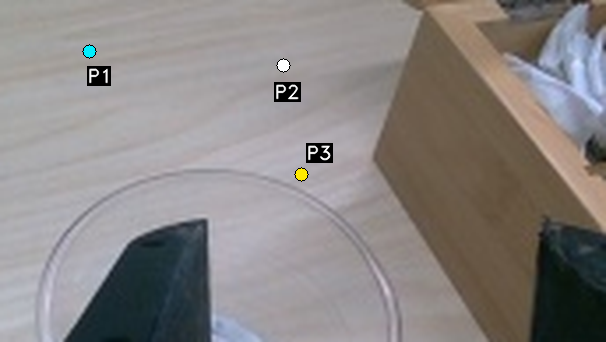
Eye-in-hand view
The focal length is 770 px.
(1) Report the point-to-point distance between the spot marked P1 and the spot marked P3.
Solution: Just about 10.8 centimeters.
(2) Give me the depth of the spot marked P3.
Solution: About 30.3 centimeters.
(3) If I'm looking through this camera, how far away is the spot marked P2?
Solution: About 34.7 centimeters.
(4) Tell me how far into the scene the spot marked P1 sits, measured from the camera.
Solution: That's 33.2 centimeters.
